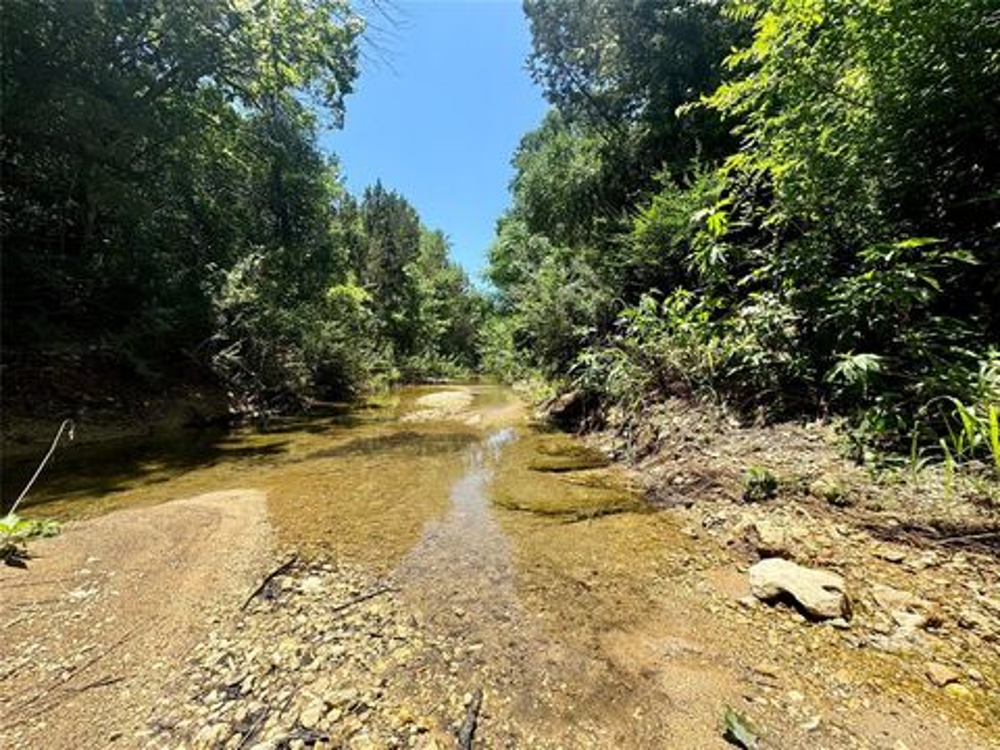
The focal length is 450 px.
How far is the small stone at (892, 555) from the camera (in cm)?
254.8
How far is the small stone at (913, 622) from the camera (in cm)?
216.6
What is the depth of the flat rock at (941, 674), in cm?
188.4
